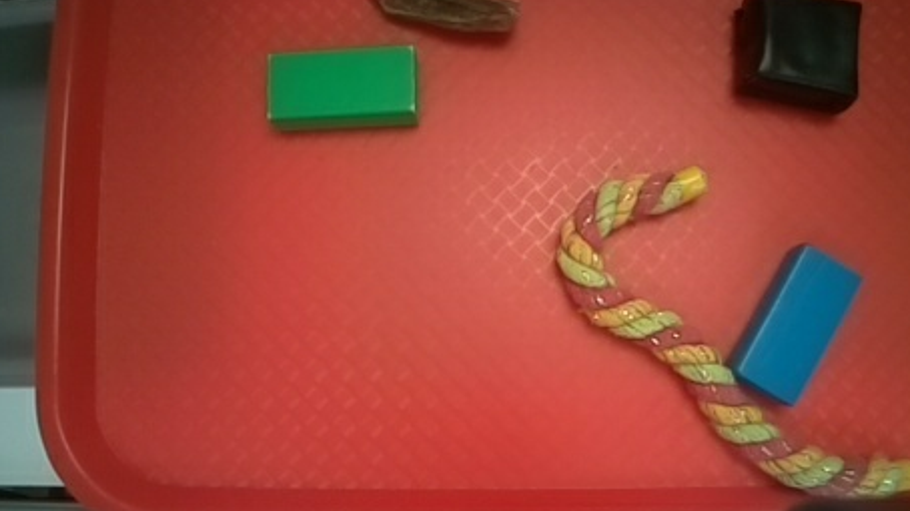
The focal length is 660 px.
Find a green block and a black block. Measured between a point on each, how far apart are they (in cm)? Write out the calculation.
Green block: at (343, 91), depth ≈ 26.5 cm
Black block: at (800, 49), depth ≈ 25.7 cm
Gap across the image ≈ 18.4 cm
Depth gap = 26.5 - 25.7 = 0.8 cm
Total distance = √(gap across the image² + depth gap²) = √(18.4² + 0.8²) = 18.4 cm
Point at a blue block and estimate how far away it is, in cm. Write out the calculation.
Location: (800, 323)
Edge pixels: (757, 391), (832, 259)
Apparent span = √((832 - 757)² + (391 - 259)²) = 152 px
Actual span ≈ 6.1 cm
Depth = focal length · actual span / apparent span = 660 · 6.1 / 152 = 26.5 cm
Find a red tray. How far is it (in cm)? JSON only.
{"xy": [105, 349], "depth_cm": 26.5}
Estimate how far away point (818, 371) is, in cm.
27.1
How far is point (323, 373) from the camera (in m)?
0.266
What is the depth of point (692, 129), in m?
0.277
